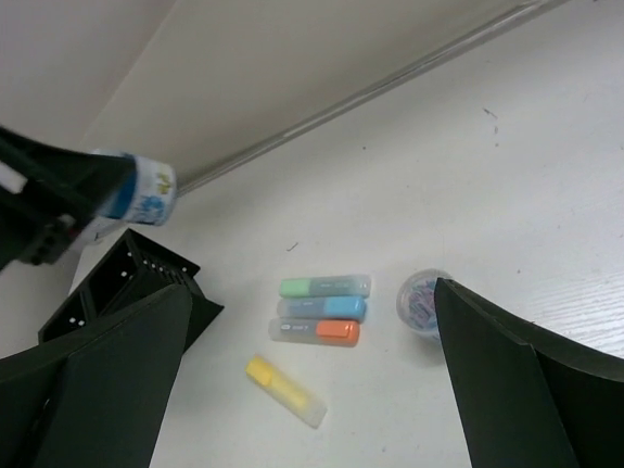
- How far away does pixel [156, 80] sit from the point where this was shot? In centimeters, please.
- 63.8 cm
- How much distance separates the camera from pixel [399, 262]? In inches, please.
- 18.3 in
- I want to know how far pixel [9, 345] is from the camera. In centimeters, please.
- 81.1 cm
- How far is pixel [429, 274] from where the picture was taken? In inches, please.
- 15.5 in
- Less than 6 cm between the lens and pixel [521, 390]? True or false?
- false
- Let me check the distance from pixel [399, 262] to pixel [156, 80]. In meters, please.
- 0.449 m
